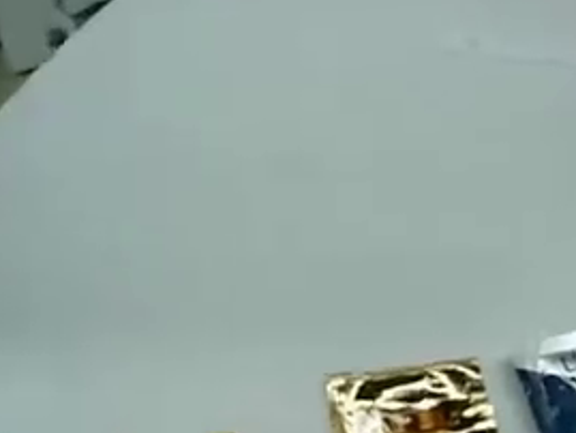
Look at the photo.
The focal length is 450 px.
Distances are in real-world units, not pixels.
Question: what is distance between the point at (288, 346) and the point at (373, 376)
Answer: about 3.8 centimetres

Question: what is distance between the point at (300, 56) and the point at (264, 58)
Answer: about 3.2 centimetres

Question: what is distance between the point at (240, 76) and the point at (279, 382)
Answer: about 26.8 centimetres

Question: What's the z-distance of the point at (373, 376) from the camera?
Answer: about 17.1 centimetres

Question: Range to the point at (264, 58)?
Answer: about 38.8 centimetres

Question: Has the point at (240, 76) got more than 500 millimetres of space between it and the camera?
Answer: no

